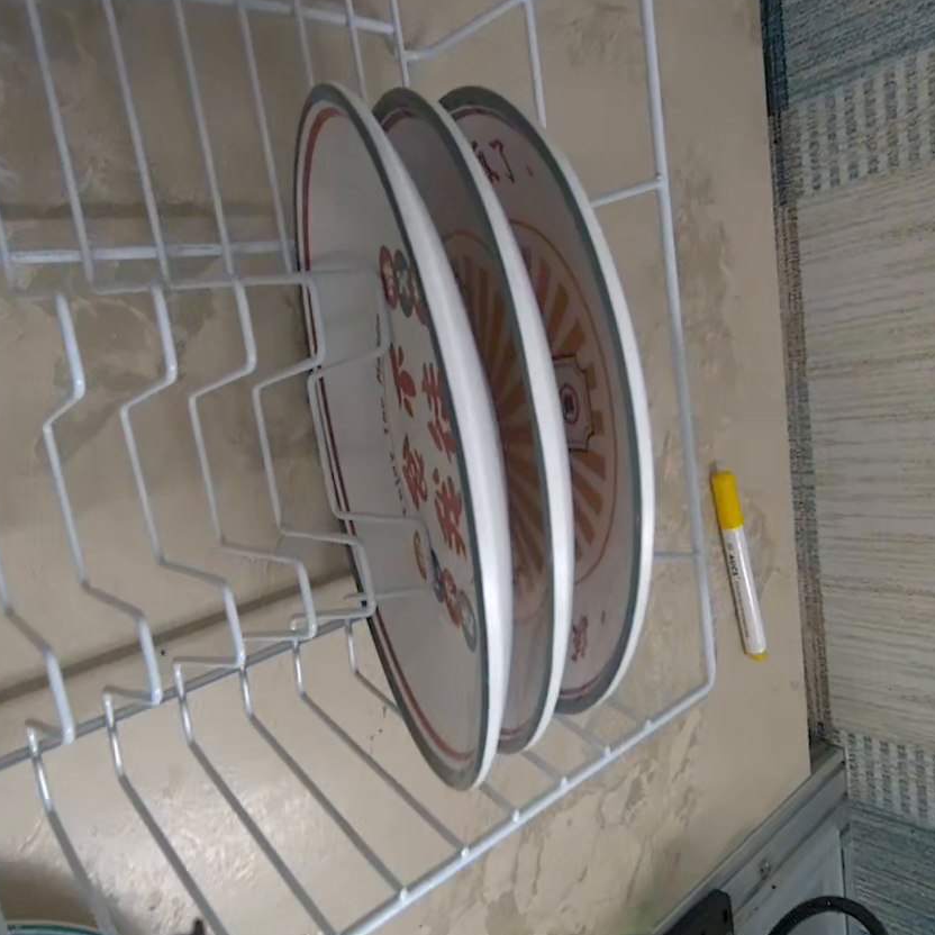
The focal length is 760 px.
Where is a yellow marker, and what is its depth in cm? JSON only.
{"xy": [738, 566], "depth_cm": 54.4}
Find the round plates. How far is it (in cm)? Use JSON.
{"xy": [463, 426], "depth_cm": 16.3}
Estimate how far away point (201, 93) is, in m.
0.296
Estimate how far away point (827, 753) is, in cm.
68.5
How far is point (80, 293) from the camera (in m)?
0.274
